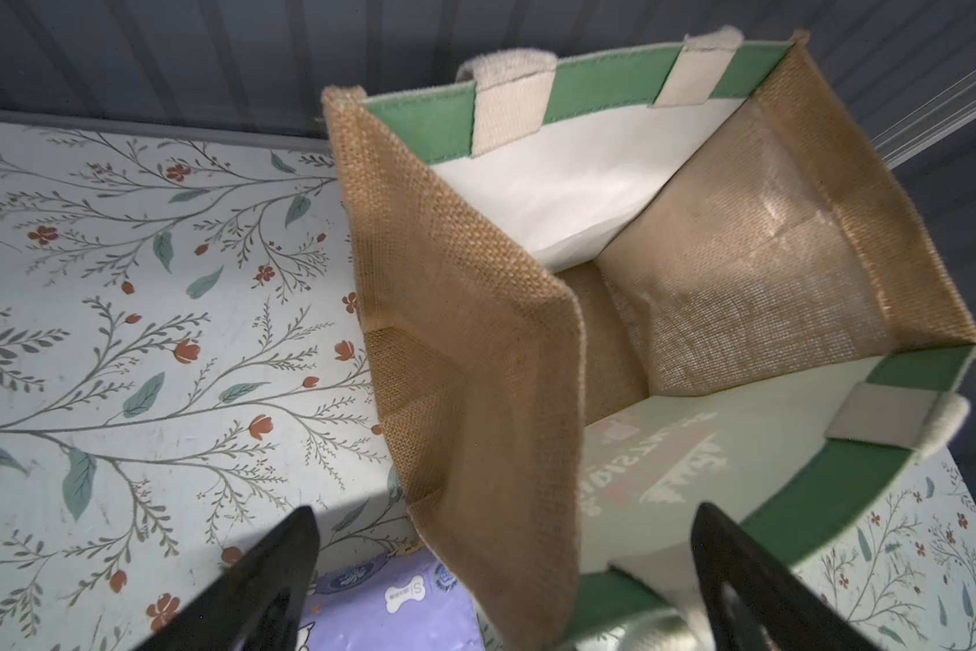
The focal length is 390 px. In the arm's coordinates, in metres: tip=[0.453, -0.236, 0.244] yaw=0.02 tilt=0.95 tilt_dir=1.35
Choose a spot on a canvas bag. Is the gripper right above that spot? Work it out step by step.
Canvas bag: at (678, 173)
Spot straight below the gripper: (415, 510)
Error right in the picture ≈ 0.150 m
Error up in the picture ≈ 0.200 m
Picture right, in the arm's axes = (cos(yaw), sin(yaw)) = (cos(0.02), sin(0.02)) = (1.000, 0.020)
Picture up, in the arm's axes = (-sin(yaw), cos(yaw)) = (-0.020, 1.000)
Move = error right · picture right + error up · picture up = 0.150 · (1.000, 0.020) + 0.200 · (-0.020, 1.000) = (0.146, 0.203) m
Goal = tip + move = (0.453, -0.236) + (0.146, 0.203) = (0.599, -0.033) m
Distance to move = √(0.146² + 0.203²) = 0.250 m
Lined up (within 0.02 m)? 0.250 ≥ 0.02, so no
